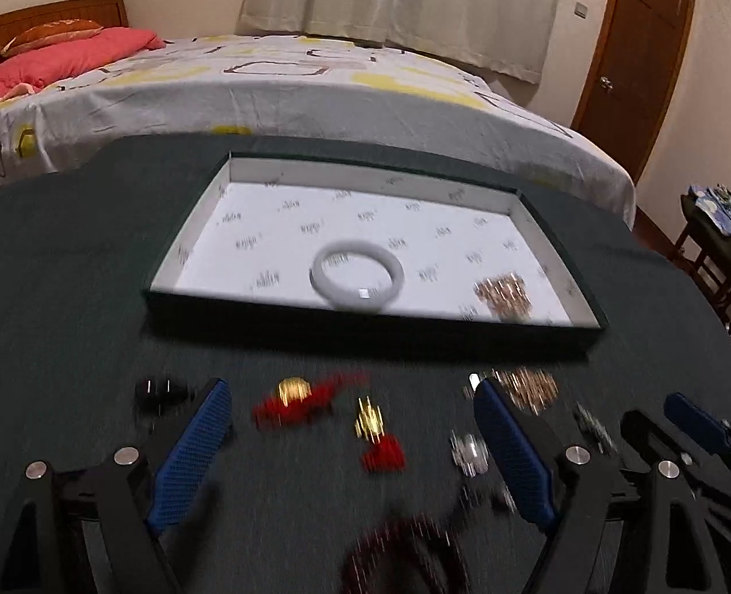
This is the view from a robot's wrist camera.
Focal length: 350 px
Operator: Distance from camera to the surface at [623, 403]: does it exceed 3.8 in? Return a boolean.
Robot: True
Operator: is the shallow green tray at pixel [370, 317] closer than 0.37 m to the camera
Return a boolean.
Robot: True
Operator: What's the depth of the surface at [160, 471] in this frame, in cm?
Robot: 6.6
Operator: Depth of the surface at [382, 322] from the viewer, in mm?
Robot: 200
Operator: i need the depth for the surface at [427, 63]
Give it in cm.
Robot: 124.3
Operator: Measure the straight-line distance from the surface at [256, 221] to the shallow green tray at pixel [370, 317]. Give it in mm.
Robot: 160
